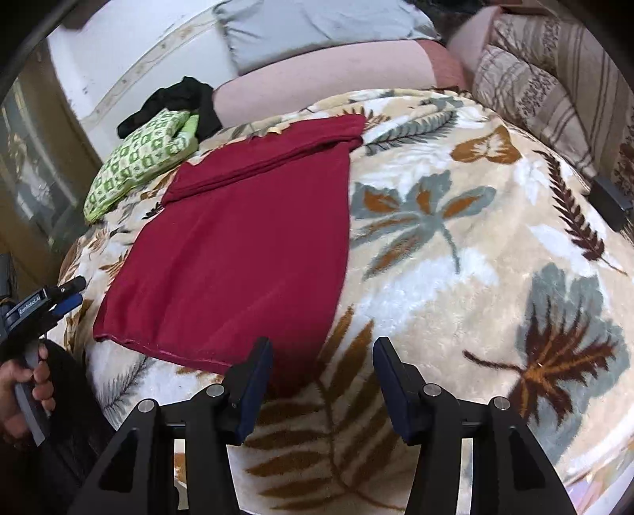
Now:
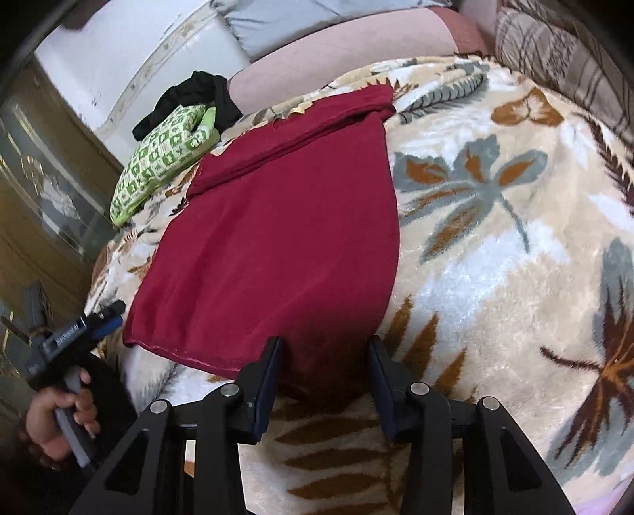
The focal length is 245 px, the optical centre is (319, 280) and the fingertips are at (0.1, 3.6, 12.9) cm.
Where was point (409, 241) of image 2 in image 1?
[356, 261]
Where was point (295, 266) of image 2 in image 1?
[259, 276]
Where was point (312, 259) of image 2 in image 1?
[274, 271]
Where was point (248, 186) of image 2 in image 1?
[222, 199]
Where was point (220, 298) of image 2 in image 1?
[192, 300]
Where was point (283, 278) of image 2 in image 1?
[248, 285]
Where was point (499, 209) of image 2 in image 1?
[439, 237]
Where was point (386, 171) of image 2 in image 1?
[345, 199]
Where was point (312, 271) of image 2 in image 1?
[274, 281]
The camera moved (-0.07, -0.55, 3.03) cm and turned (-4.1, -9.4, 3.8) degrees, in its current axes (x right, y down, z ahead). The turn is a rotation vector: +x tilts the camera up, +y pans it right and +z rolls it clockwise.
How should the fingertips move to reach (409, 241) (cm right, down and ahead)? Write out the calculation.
Match in image 1: (356, 261)
Lens distortion: too large to triangulate
Depth ~ 15.3 cm
Right of the camera ~ 6.0 cm
Down from the camera ~ -2.6 cm
Offset = (right, down, depth) - fingertips = (6.0, -2.6, 15.3) - (0.1, 3.6, 12.9) = (5.9, -6.2, 2.4) cm
Between the fingers? no
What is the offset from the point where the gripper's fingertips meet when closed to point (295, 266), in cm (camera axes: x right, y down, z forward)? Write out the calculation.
Match in image 1: (259, 276)
Lens distortion: small
Corrected for the turn = (259, 276) rotated by (4.1, 9.4, -3.8) degrees = (299, 261)
Disparity in y = 261 - 266 = -5 px, too small to triangulate
Depth ~ 17.4 cm
Right of the camera = (x - centre x) * depth / focal length = (295 - 319) * 17.4 / 245 = -1.7 cm
Down from the camera = (y - centre y) * depth / focal length = (266 - 280) * 17.4 / 245 = -1.0 cm
Offset = (right, down, depth) - fingertips = (-1.7, -1.0, 17.4) - (0.1, 3.6, 12.9) = (-1.8, -4.6, 4.5) cm
Between the fingers? no
